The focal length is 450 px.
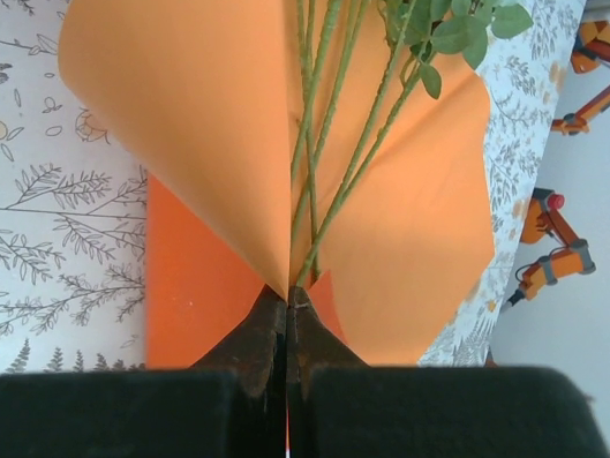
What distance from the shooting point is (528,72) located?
601 mm

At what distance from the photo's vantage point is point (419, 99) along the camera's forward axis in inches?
17.39

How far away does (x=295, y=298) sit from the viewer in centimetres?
13.0

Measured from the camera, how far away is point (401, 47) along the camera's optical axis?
0.388m

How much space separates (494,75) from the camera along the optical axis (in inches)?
21.19

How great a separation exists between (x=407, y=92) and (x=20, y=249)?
1.066 feet

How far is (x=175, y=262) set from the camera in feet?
0.886

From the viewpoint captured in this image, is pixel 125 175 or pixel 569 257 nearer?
pixel 125 175

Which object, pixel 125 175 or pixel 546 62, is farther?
pixel 546 62

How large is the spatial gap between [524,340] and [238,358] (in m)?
0.780

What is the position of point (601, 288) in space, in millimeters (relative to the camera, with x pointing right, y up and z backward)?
(441, -89, -687)

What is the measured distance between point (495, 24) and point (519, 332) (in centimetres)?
51.1

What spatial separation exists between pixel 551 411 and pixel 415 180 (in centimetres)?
45.2

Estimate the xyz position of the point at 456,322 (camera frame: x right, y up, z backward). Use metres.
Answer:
(0.203, -0.126, -0.616)

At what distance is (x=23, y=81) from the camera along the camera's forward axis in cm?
21.3

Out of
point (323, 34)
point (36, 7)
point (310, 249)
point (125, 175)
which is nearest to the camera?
point (36, 7)

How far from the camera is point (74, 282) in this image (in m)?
0.251

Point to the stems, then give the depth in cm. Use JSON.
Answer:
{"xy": [321, 124], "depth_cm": 35.7}
